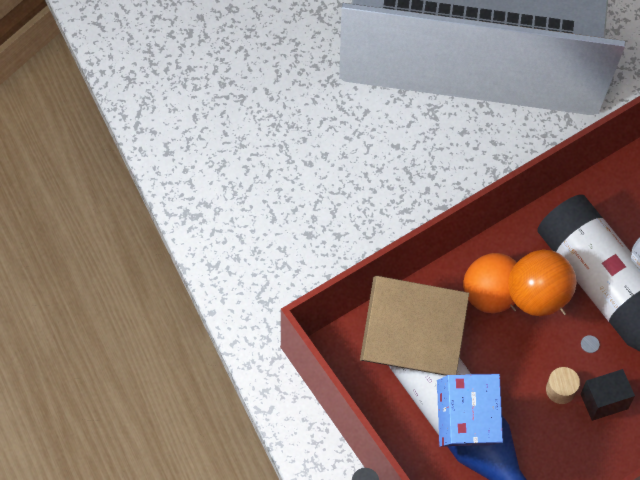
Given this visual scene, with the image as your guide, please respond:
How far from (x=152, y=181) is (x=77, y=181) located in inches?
34.25

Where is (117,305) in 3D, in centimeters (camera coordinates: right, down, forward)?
(-35.1, 11.4, 303.2)

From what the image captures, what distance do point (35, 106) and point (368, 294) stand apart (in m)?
1.20

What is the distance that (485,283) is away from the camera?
216.0 cm

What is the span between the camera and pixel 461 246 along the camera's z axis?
2260 millimetres

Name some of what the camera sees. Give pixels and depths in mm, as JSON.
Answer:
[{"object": "box", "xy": [469, 410], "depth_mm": 2001}, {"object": "cylinder", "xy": [562, 385], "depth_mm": 2147}]

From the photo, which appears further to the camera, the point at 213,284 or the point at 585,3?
the point at 585,3

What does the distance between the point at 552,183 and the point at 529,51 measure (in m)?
0.19

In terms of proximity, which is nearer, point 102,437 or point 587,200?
point 587,200

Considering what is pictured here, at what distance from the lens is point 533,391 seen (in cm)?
217.4

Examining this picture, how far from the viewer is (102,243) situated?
10.119 ft

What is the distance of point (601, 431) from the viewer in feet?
7.06

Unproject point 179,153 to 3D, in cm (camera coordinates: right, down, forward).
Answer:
(-18.6, -11.5, 231.5)

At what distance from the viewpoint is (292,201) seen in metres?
2.29

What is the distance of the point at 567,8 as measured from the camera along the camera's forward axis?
7.927 feet

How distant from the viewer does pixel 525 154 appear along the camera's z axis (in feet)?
7.63

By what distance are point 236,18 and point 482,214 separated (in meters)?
0.46

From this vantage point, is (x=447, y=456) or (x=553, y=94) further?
(x=553, y=94)
